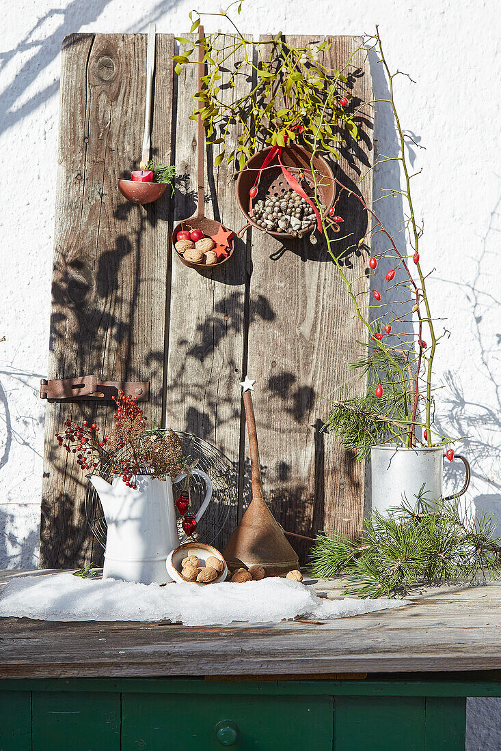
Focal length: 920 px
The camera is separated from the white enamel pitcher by 6 ft.
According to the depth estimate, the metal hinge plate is 6 ft from the camera.
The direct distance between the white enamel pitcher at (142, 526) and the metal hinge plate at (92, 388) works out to 1 ft.
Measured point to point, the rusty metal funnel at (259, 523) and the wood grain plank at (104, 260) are 2 ft apart.
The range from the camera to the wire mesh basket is 6 ft.
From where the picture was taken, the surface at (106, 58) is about 6 ft away.
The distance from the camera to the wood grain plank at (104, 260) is 6 ft.
